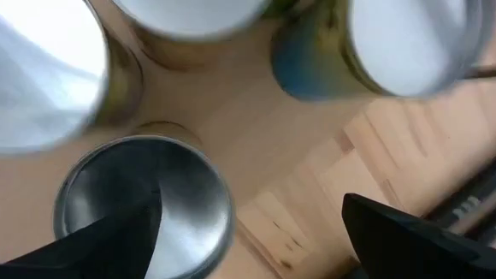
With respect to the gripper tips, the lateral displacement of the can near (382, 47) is 0.053 meters right.
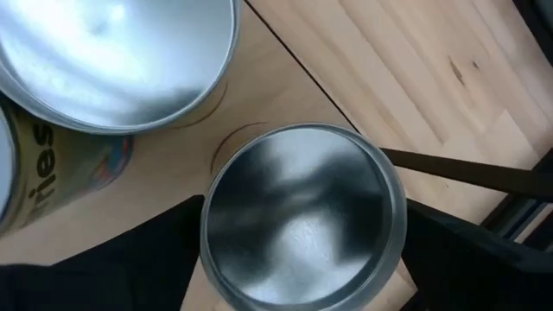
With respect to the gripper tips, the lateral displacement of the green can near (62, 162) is 0.077 meters left.
